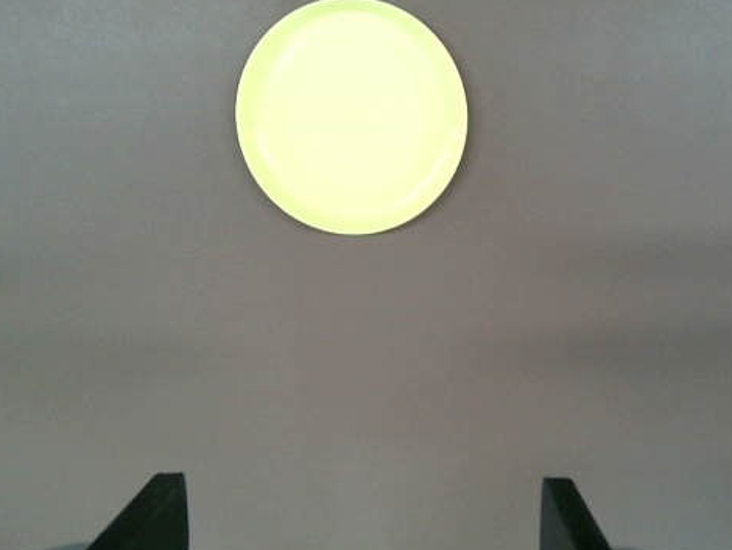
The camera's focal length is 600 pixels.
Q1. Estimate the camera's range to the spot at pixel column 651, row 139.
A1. The camera is 48.2cm from the spot at pixel column 651, row 139.

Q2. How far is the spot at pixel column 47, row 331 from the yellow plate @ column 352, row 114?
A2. 34.0cm

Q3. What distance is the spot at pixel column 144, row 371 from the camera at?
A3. Looks like 56.8cm.

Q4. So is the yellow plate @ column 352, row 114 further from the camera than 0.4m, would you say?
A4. Yep.

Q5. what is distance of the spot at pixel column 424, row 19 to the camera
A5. Looks like 47.8cm.

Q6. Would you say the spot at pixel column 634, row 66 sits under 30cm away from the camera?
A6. Nope.

